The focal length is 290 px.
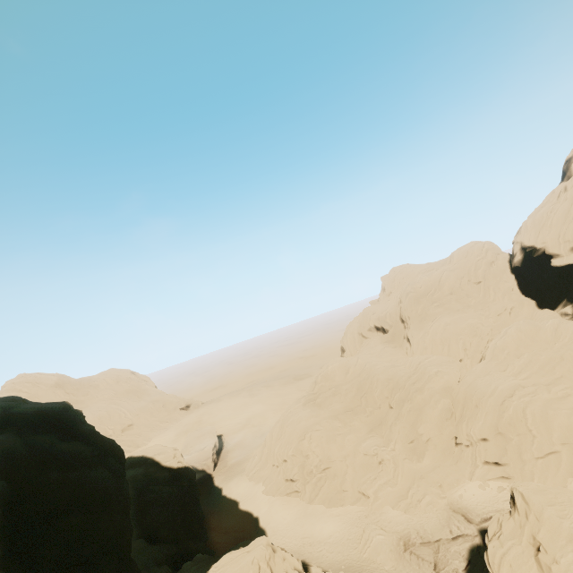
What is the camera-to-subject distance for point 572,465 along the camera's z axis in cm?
3075

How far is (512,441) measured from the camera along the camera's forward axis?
33.2 meters

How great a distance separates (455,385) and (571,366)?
43.4ft

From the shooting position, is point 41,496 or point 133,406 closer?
point 41,496

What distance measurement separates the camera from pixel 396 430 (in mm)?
39094

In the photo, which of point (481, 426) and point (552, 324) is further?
point (552, 324)

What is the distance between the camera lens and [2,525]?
20.0 meters

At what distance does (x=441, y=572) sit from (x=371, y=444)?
1412 centimetres

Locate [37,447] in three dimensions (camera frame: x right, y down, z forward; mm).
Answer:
(-21418, 13804, 24609)

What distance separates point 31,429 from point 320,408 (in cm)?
3531

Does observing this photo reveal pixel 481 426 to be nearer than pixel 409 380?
Yes

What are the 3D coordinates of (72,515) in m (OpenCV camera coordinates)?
(-16.57, 17.68, 22.14)

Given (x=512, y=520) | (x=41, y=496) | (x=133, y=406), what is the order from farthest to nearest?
(x=133, y=406) → (x=41, y=496) → (x=512, y=520)

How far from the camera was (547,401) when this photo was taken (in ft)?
109

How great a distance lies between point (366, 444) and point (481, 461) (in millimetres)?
13489

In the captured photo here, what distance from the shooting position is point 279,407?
243 ft

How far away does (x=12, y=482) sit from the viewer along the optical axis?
843 inches

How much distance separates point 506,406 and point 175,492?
1709 inches

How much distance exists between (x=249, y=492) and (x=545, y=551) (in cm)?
3963

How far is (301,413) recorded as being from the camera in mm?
45031

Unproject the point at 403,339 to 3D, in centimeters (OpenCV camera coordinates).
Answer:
(2313, 1055, 5672)

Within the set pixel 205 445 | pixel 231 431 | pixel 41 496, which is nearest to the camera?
pixel 41 496

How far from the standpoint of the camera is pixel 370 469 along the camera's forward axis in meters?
39.0
